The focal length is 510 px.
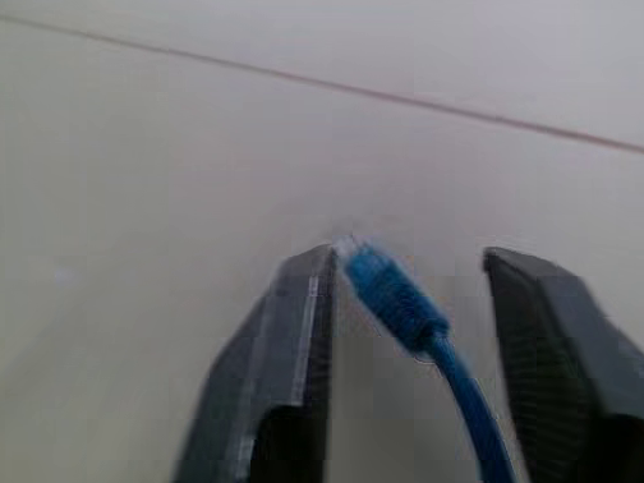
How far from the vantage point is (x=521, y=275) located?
80mm

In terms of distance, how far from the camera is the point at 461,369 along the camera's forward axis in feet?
0.280

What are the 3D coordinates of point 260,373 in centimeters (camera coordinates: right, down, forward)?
(-0.8, 1.7, 6.4)

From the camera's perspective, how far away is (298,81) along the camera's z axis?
15.9 centimetres

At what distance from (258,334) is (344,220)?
5.7 cm

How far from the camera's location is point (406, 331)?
0.299 ft

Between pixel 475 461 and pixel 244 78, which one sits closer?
pixel 475 461

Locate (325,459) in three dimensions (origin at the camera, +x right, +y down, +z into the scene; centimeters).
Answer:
(0.0, 3.1, 7.2)

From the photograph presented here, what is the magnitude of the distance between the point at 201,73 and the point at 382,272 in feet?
0.335

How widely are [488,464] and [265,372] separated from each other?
0.039 meters

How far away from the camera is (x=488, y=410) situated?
8.1 cm

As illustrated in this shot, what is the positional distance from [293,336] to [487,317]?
1.91 inches

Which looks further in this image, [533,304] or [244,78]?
[244,78]

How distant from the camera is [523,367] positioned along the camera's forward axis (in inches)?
3.03

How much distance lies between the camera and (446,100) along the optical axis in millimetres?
150

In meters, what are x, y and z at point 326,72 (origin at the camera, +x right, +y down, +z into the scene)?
(0.001, -0.054, 0.161)

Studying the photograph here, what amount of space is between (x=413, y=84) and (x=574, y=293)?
99 mm

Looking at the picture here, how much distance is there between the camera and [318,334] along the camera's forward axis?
0.238ft

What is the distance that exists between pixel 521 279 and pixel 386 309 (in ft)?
0.087

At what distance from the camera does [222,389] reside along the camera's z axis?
0.063 meters
